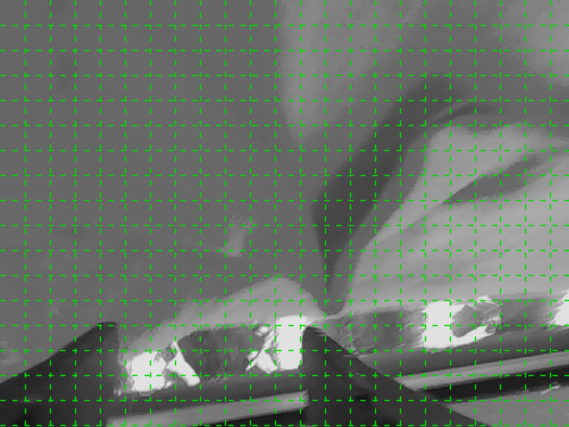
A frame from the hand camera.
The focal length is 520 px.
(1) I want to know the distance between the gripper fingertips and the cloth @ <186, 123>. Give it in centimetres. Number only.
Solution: 6.3
